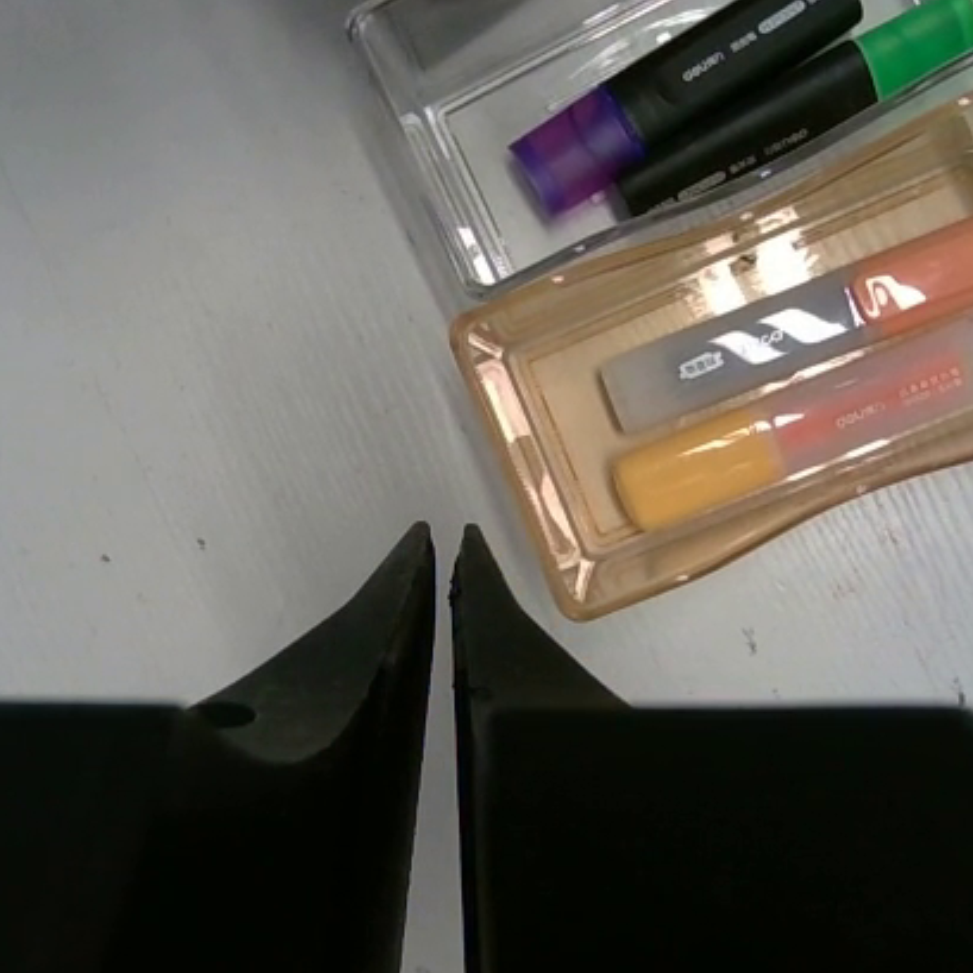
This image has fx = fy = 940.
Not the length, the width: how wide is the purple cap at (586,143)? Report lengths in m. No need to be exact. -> About 0.03 m.
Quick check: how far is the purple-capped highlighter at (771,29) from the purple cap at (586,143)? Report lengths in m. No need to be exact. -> About 0.06 m.
